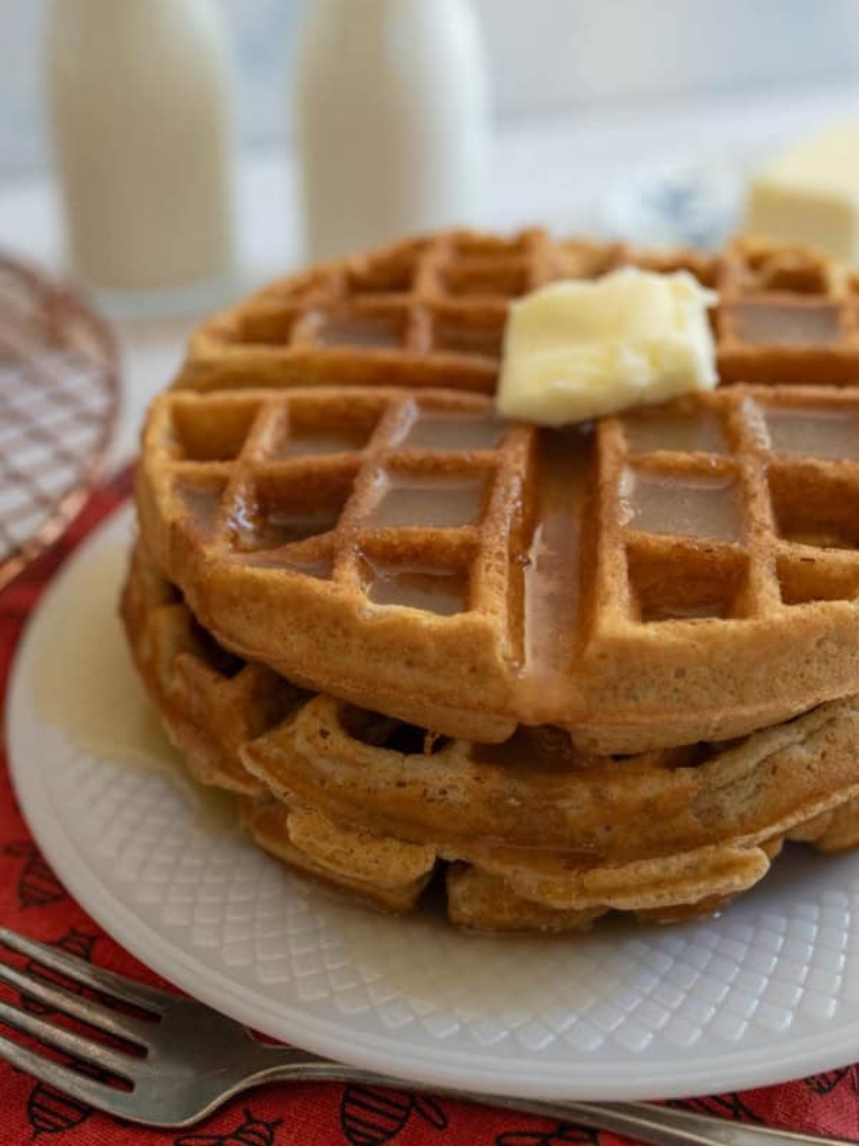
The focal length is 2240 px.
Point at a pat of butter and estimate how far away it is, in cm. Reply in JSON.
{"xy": [606, 345], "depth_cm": 44.5}
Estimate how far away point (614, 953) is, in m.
0.398
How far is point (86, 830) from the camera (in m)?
0.424
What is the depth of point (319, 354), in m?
0.474
